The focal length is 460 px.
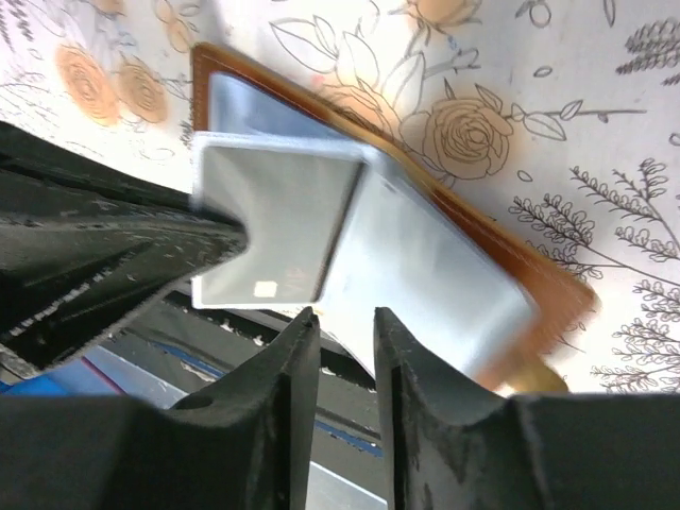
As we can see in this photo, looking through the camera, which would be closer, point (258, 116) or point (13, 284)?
point (13, 284)

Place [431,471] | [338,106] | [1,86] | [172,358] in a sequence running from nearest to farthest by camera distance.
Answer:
[431,471], [338,106], [1,86], [172,358]

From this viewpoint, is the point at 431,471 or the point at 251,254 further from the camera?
the point at 251,254

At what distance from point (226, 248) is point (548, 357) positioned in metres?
0.125

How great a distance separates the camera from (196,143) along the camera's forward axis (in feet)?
0.458

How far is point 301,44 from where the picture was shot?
0.148m

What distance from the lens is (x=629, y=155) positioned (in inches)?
4.57

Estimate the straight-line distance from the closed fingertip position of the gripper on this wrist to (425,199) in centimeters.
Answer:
4.7

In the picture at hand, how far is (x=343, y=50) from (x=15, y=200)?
9.9cm

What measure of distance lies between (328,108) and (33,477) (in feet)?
0.468

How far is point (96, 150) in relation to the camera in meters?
0.255

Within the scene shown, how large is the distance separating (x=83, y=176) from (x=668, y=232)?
0.544 ft

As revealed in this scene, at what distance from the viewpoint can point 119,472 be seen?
0.107ft

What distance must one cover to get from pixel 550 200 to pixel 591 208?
0.036 feet

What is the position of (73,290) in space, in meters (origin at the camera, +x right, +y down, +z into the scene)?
(-0.081, 0.011, 0.140)

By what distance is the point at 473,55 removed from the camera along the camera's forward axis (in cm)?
12.2

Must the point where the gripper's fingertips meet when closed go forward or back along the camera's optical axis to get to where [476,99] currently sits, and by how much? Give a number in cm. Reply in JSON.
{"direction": "back", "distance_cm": 2.0}

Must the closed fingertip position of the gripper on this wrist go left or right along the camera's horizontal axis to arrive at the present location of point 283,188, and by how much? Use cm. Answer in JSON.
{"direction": "left", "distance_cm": 2.2}

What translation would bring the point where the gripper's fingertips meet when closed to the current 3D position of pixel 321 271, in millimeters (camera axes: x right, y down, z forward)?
(-10, -13, 46)

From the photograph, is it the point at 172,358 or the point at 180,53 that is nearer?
the point at 180,53

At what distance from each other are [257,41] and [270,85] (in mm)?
14

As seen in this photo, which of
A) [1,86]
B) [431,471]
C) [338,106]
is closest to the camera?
[431,471]

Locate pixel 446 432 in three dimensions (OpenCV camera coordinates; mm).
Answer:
(11, 18, 45)

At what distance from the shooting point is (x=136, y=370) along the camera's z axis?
1.463ft

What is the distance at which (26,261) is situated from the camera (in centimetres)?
13.3

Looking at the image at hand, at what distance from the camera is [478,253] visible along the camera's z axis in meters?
0.152

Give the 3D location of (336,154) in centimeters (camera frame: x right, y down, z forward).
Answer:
(-0.1, -3.3, 15.3)
